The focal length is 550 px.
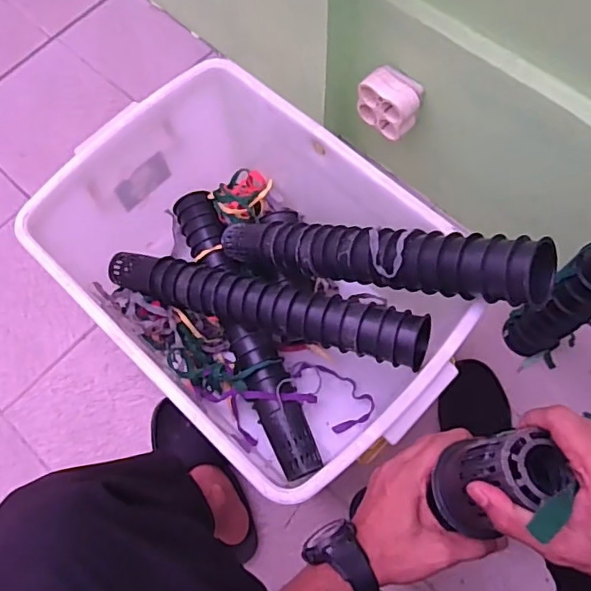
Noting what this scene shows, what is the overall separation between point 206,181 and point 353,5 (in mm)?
363

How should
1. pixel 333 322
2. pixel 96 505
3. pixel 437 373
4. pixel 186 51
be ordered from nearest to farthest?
pixel 96 505
pixel 437 373
pixel 333 322
pixel 186 51

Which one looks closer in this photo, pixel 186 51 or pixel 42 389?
pixel 42 389

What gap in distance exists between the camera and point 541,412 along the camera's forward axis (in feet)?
1.225

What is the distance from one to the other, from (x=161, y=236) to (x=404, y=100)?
46.8 cm

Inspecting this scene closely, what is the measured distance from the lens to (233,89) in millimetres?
813

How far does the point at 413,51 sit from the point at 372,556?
2.353 ft

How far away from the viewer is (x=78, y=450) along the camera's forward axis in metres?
0.890

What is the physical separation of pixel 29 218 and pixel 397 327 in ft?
1.640

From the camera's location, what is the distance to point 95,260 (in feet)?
2.868

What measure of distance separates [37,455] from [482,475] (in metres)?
0.758

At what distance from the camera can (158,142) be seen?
0.848m

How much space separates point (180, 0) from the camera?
116.4 centimetres

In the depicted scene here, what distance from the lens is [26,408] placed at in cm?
91.7

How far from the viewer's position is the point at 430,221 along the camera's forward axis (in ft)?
2.313

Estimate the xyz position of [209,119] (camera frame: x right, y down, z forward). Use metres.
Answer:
(-0.137, -0.275, 0.868)

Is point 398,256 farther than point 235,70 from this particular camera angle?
No

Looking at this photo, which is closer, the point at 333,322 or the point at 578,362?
the point at 333,322

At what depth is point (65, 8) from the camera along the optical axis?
126.7 cm

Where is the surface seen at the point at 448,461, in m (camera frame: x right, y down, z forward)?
(0.124, 0.135, 0.448)

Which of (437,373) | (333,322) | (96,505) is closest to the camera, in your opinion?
(96,505)

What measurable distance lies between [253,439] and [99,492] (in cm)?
46.2

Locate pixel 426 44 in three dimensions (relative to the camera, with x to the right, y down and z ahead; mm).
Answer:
(190, -366, 818)
